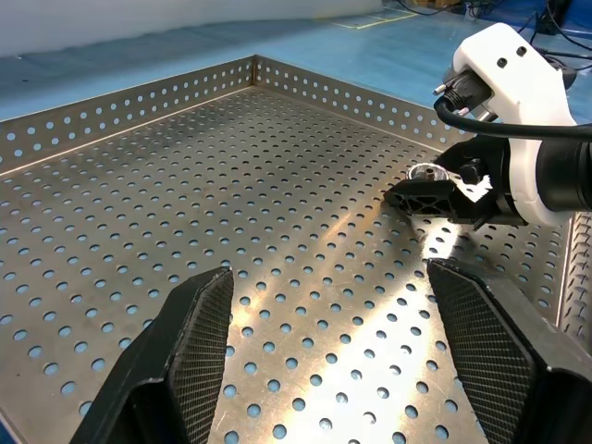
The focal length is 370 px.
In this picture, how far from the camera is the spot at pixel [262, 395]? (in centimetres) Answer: 17.7 centimetres
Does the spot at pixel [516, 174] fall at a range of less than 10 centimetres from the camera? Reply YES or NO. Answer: NO
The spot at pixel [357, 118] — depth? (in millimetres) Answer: 439 millimetres
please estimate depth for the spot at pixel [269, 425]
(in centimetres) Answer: 16.8 centimetres
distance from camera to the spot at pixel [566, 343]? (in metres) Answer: 0.063 metres
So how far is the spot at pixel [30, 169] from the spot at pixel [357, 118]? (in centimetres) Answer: 33.6 centimetres
